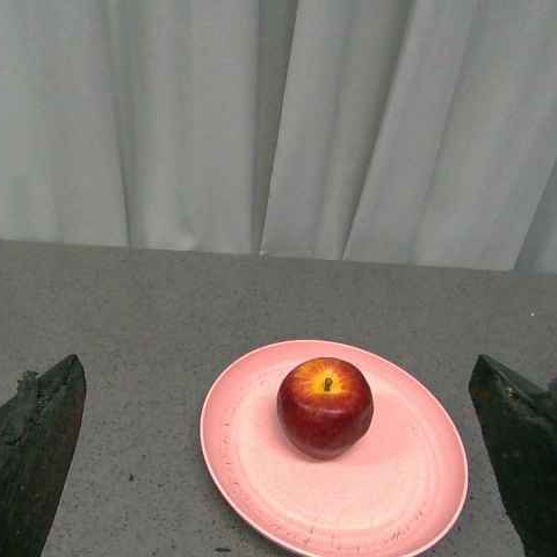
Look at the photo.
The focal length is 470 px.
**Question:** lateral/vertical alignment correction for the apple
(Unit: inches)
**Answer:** 2.6 in to the right; 7.8 in down

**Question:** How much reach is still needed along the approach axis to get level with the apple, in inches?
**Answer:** 7.5 in

